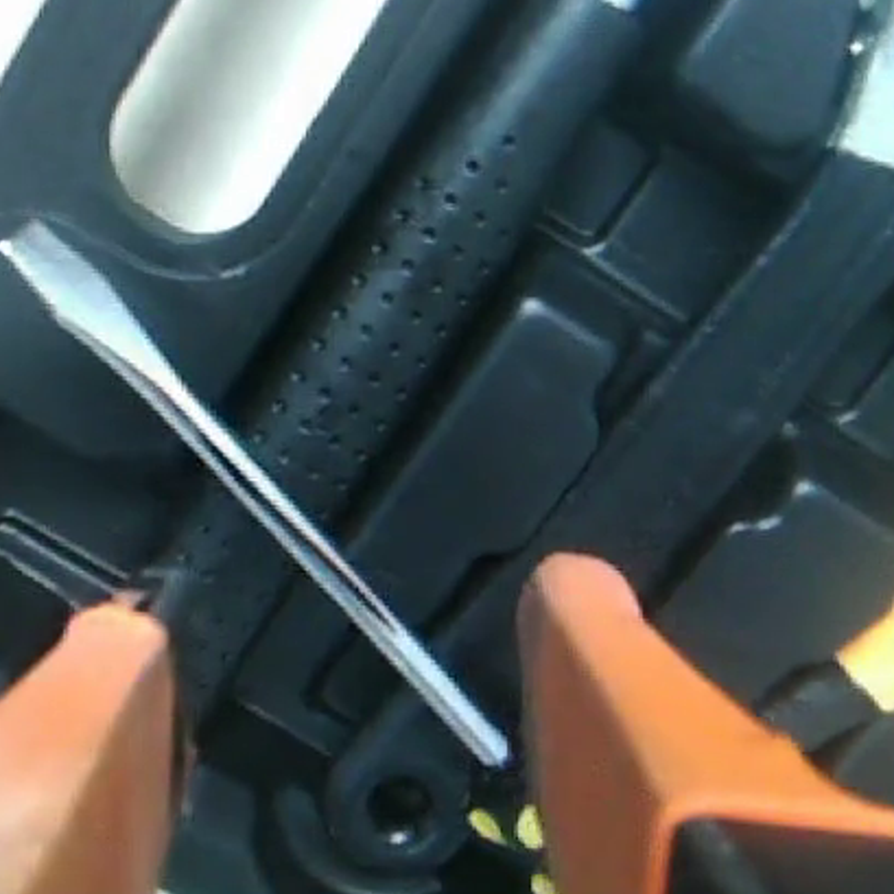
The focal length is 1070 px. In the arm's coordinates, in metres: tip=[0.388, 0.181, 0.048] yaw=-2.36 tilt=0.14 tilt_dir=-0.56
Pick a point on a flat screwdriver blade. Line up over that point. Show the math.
Flat screwdriver blade: pixel (221, 451)
Spot straight below the gripper: (368, 540)
Error right in the image ≈ -0.019 m
Error up in the image ≈ 0.015 m
Image right, in the arm's axes = (cos(yaw), sin(yaw)) = (cos(-2.36), sin(-2.36)) = (-0.710, -0.704)
Image up, in the arm's axes = (-sin(yaw), cos(yaw)) = (0.704, -0.710)
Move = error right * image right + error up * image up = -0.019 * (-0.710, -0.704) + 0.015 * (0.704, -0.710) = (0.024, 0.003) m
Goal = tip + move = (0.388, 0.181) + (0.024, 0.003) = (0.412, 0.184) m
Length of the move = sqrt(0.024^2 + 0.003^2) = 0.024 m
Already lined up (within 0.02 m)? 0.024 >= 0.02, so no
